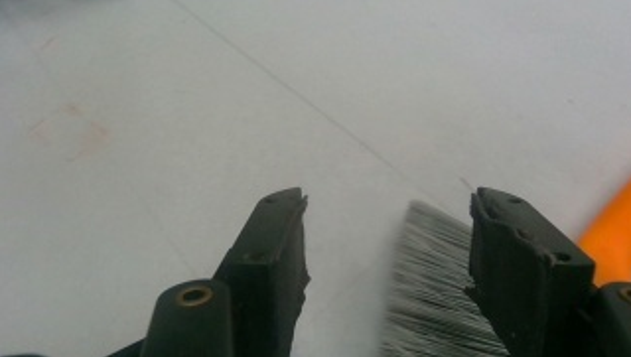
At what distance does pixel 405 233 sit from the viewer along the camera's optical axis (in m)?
0.168

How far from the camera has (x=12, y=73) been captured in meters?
0.281

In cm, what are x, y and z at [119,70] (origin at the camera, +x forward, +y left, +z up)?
(26.6, 11.5, 6.4)

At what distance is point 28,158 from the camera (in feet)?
0.763

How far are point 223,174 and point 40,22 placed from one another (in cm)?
21.1

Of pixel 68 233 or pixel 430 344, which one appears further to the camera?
pixel 68 233

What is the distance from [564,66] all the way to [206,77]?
190 mm

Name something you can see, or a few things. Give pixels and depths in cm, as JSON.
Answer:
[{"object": "hand brush", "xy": [456, 356], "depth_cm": 13.8}]

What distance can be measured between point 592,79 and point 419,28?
9.5cm

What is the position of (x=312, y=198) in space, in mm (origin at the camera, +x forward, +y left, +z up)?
(187, 1, -9)

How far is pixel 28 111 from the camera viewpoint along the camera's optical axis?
0.841 ft

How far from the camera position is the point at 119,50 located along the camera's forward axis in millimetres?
278

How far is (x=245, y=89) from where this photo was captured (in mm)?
236

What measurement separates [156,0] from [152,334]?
29.6 centimetres

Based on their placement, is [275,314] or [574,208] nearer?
[275,314]

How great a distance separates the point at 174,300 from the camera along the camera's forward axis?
69mm

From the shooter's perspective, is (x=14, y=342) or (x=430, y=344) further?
(x=14, y=342)

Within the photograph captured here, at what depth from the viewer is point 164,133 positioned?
0.744 ft
